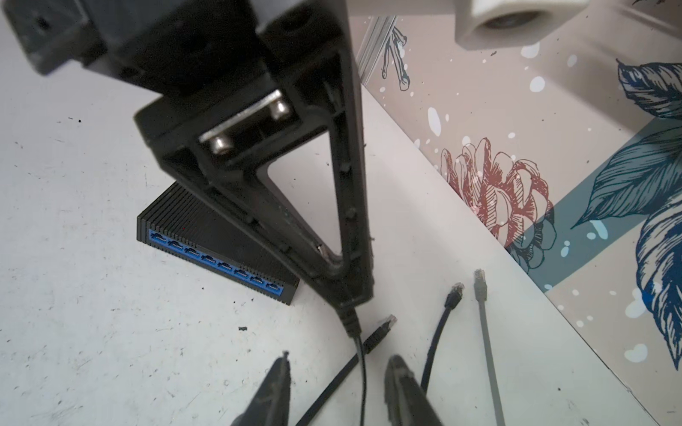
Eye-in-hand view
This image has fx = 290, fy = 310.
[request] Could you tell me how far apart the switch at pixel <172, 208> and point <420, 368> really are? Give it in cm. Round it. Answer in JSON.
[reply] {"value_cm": 26}
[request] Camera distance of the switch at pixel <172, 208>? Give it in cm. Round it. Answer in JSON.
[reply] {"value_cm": 25}
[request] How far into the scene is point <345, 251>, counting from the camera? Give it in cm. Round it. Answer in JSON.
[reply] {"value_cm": 10}
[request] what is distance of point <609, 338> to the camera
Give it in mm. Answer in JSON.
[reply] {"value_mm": 422}
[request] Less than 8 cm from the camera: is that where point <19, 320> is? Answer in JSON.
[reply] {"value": false}
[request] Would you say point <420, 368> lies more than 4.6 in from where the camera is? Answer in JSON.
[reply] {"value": true}
